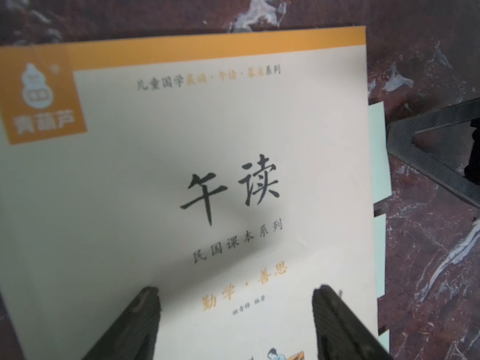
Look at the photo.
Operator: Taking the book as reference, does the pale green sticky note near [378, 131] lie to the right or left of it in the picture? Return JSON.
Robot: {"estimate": "right"}
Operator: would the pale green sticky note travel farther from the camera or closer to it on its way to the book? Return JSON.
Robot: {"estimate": "closer"}
